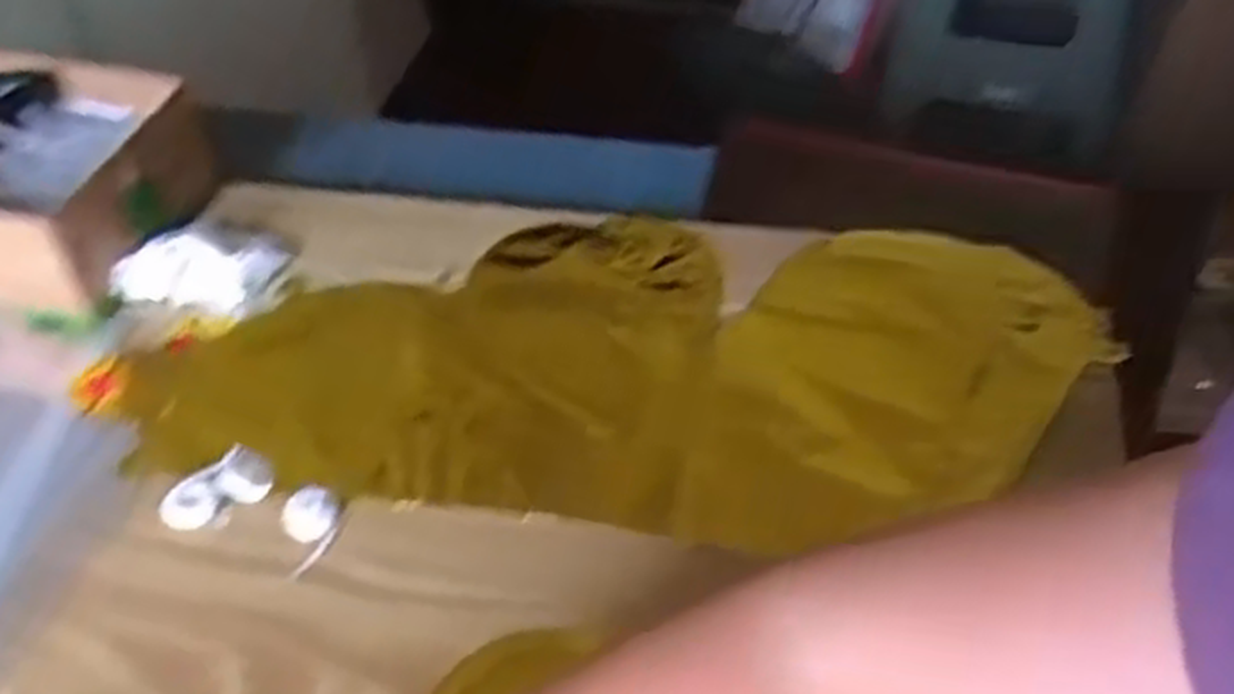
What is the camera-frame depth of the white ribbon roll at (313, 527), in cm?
48.8
